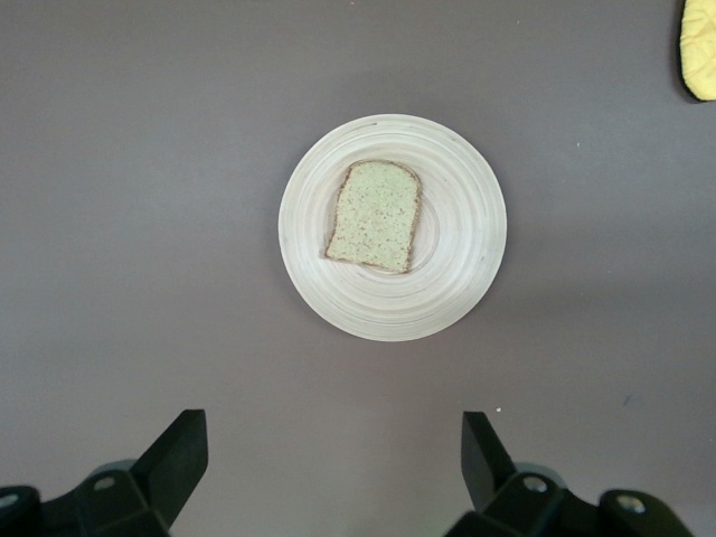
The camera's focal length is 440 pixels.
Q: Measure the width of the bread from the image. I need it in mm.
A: about 114 millimetres
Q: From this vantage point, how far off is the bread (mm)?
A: about 586 millimetres
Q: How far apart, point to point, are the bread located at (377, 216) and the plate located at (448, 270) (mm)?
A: about 123 millimetres
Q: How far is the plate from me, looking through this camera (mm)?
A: about 603 millimetres
